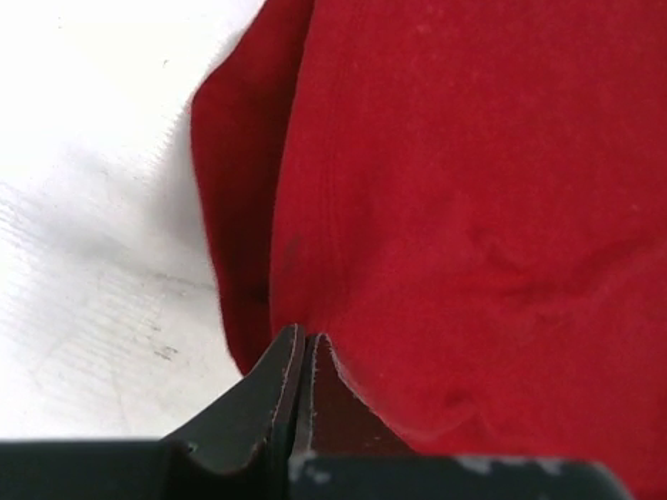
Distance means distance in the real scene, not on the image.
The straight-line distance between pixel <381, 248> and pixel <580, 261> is 0.135 metres.
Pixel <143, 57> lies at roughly 0.214 metres from the camera.
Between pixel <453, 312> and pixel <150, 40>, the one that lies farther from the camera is pixel <453, 312>.
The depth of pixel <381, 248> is 0.261 metres.
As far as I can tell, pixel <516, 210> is 0.298 metres from the camera.
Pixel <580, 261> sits 0.323 metres from the camera.
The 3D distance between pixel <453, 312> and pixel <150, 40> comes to 0.187 metres.
